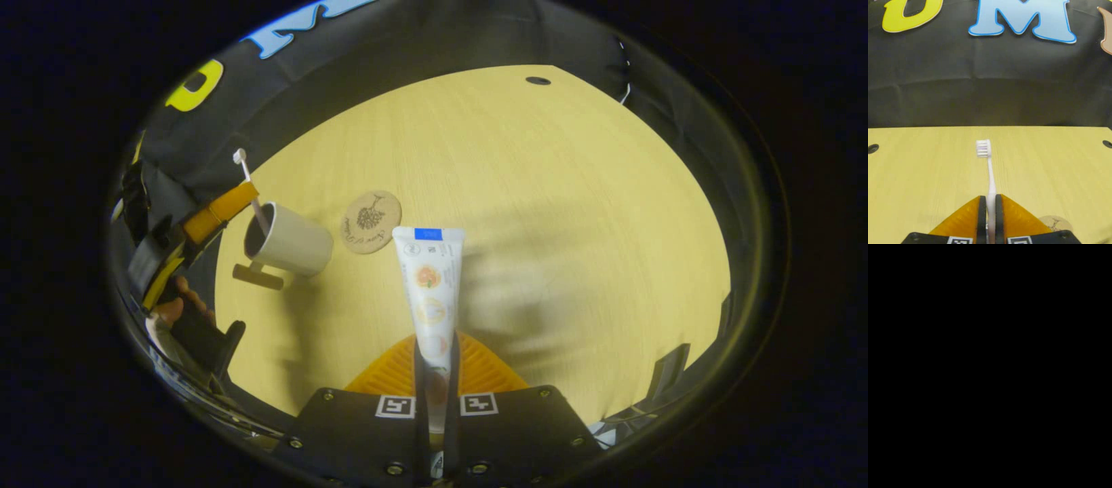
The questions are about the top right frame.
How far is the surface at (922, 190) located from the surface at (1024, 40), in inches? ~24.8 in
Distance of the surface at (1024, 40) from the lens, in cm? ~46.2 cm
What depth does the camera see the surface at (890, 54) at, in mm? ~446 mm
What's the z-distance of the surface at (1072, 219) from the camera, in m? ~0.192 m
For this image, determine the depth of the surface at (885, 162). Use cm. ~33.9 cm
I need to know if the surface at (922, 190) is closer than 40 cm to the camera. yes
